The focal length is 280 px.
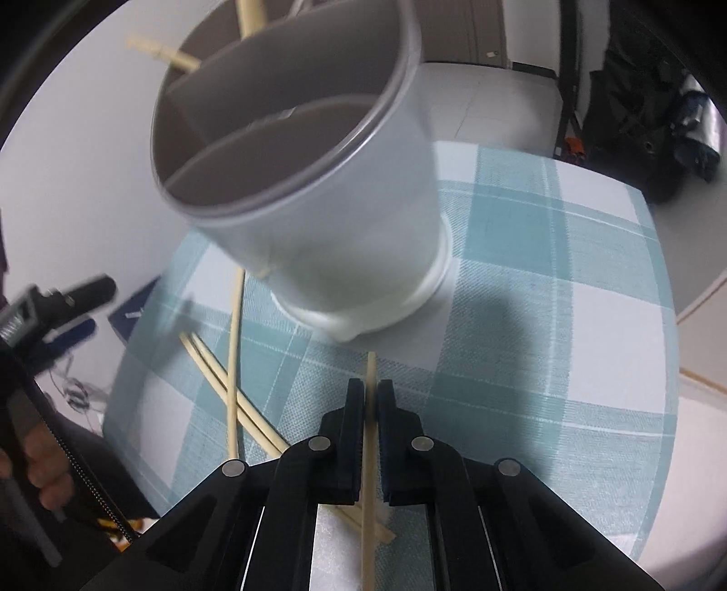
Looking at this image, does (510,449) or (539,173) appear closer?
(510,449)

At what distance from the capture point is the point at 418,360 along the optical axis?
0.451ft

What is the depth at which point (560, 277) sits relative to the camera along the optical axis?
138 mm

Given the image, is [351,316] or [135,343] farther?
[135,343]

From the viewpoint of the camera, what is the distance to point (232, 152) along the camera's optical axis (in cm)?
7.2

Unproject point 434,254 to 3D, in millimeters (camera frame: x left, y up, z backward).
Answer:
(-33, 31, -140)

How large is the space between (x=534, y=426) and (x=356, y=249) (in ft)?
0.374

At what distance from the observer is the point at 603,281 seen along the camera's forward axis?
0.424ft

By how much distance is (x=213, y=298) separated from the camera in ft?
0.605

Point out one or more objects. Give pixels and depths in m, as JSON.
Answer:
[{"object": "single wooden chopstick", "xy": [370, 437], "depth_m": 0.107}, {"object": "white utensil holder", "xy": [318, 191], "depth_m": 0.064}, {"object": "desk", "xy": [568, 318], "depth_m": 0.127}]

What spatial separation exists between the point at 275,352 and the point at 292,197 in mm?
111

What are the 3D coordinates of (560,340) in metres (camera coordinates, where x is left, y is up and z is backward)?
(-0.101, -0.014, -0.124)

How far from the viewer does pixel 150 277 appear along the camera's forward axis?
27.56 inches

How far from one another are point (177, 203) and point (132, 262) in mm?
887

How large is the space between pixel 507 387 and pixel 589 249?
113 millimetres

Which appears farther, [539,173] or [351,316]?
[539,173]

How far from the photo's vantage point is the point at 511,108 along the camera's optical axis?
37.22 inches

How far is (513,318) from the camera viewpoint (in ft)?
0.445
